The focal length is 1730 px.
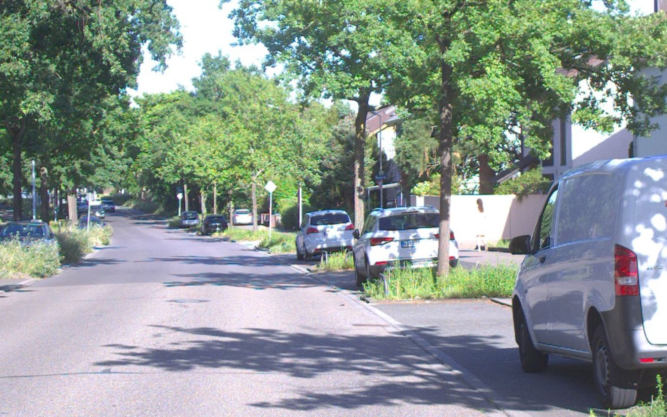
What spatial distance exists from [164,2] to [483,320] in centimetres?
2084

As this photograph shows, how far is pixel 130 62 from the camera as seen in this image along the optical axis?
42567mm

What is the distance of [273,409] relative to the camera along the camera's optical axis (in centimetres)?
1338

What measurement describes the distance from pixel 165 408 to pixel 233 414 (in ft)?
2.01

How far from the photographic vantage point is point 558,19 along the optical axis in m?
28.8

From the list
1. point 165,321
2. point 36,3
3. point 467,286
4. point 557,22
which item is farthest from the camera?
point 36,3

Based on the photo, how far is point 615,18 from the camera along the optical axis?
2789cm

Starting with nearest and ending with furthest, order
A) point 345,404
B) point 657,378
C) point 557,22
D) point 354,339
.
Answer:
1. point 657,378
2. point 345,404
3. point 354,339
4. point 557,22

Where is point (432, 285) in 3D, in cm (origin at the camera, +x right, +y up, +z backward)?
(174, -133, -3025)

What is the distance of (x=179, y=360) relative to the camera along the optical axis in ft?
58.5

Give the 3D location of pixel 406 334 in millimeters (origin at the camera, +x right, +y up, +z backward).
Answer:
(904, -1554, -21405)

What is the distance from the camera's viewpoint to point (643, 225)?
12.5 metres

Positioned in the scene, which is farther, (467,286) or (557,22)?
(467,286)

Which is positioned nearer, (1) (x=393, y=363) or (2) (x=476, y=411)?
(2) (x=476, y=411)

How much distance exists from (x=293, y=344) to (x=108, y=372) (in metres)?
4.05

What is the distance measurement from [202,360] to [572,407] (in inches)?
212

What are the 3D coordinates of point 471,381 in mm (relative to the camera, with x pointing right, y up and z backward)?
(1271, -1586, -15972)

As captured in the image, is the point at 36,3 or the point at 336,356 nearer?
the point at 336,356

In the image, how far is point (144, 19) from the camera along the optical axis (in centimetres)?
4646

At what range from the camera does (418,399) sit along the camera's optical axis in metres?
14.4

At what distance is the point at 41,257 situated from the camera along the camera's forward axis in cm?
4507

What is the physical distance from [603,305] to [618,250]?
661 millimetres

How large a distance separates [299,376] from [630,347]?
4284 mm
